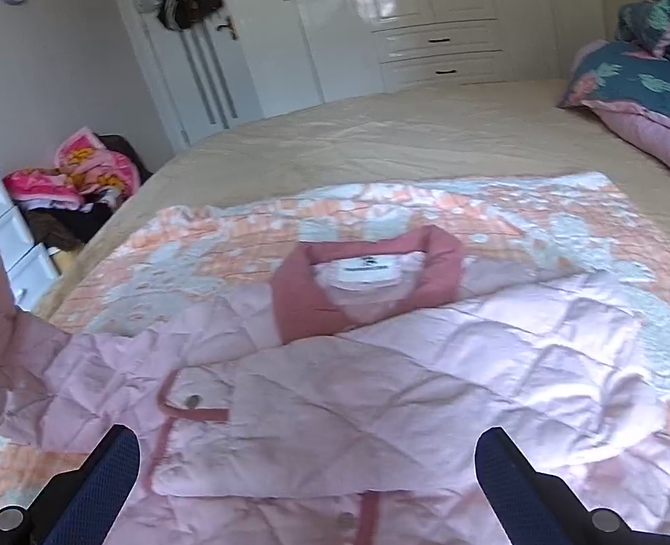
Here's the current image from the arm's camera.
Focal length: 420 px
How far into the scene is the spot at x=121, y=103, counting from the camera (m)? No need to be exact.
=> Around 2.67 metres
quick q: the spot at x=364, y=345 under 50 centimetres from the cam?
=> Yes
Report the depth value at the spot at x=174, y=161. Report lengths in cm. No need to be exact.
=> Around 144 centimetres
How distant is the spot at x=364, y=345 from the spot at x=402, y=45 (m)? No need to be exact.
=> Around 2.47 metres
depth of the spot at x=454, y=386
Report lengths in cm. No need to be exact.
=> Around 31 centimetres
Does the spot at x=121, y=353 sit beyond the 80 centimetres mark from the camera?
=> No
